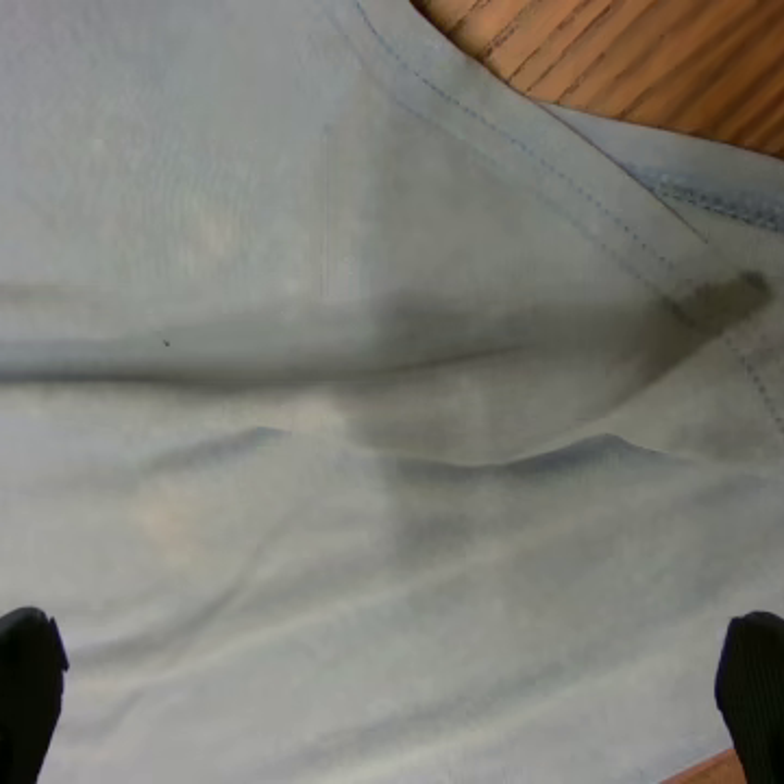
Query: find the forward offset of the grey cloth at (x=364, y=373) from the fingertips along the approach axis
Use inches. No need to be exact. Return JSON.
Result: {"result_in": 4}
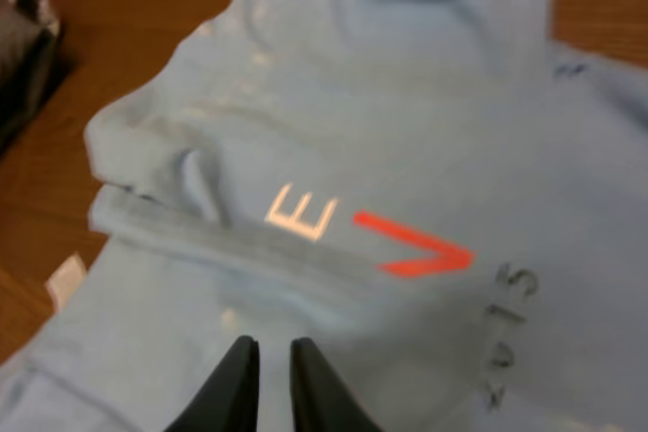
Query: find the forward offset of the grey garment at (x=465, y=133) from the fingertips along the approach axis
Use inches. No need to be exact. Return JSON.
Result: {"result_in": 5}
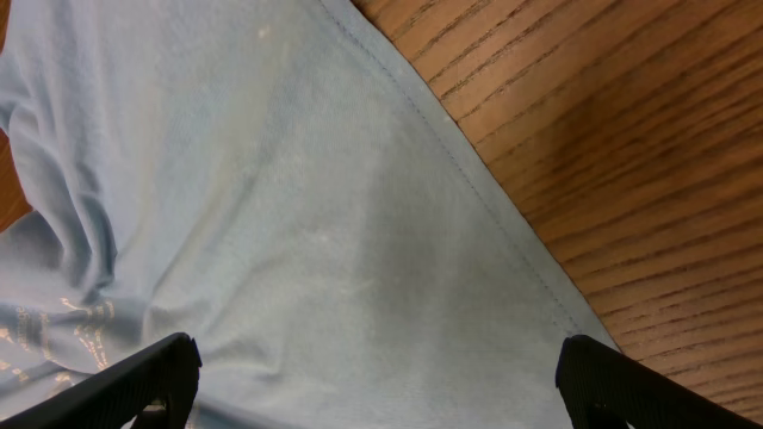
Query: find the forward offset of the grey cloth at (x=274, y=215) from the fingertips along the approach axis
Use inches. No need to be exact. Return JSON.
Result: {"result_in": 4}
